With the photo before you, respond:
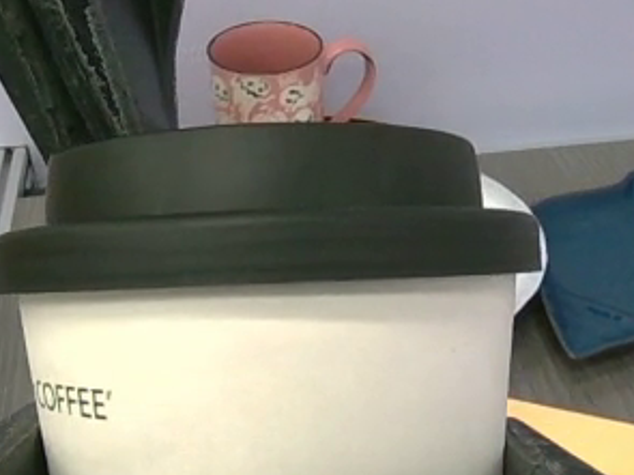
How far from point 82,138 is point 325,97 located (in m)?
0.582

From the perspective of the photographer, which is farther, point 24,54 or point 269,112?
point 269,112

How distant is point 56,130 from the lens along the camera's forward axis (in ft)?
0.474

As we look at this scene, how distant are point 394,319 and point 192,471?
0.104ft

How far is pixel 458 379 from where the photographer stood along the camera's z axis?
112 millimetres

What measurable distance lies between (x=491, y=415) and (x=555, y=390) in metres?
0.446

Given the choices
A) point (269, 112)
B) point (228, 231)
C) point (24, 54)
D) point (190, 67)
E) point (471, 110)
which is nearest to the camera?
point (228, 231)

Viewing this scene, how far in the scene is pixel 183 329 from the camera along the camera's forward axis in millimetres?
101

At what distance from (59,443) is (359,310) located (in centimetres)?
4.8

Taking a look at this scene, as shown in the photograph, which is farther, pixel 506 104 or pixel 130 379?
pixel 506 104

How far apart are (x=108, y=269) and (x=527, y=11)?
28.13 inches

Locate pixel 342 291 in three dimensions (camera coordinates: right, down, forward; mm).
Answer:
(3, 7, 102)

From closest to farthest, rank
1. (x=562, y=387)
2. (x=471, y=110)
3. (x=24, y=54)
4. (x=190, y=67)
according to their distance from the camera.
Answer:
(x=24, y=54) → (x=562, y=387) → (x=190, y=67) → (x=471, y=110)

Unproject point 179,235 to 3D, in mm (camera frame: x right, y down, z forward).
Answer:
(-16, 0, 99)

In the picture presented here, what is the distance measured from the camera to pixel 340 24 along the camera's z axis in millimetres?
741

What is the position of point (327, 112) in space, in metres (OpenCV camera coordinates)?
(0.008, -0.103, 0.726)

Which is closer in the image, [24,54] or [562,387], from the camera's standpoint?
[24,54]

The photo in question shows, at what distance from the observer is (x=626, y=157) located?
74.6cm

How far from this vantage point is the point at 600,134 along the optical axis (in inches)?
33.39

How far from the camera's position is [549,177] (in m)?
0.724

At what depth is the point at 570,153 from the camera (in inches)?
29.52

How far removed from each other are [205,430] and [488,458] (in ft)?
0.142

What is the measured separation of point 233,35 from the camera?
26.11 inches
